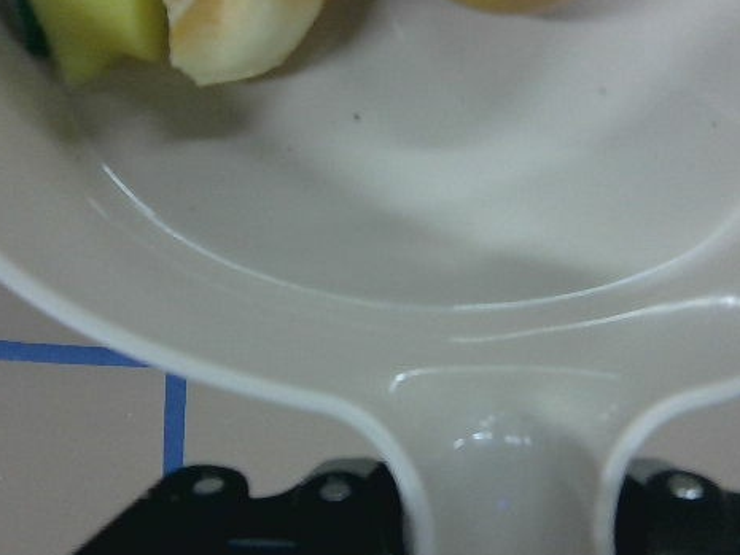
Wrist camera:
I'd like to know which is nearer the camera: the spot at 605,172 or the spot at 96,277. The spot at 96,277
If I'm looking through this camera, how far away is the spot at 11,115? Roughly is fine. 16 centimeters
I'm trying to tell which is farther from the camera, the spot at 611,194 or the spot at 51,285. The spot at 611,194
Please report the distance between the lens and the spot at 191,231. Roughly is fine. 18 centimeters
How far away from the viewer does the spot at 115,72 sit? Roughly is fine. 18 centimeters
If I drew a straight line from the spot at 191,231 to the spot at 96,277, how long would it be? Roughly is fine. 3 centimeters
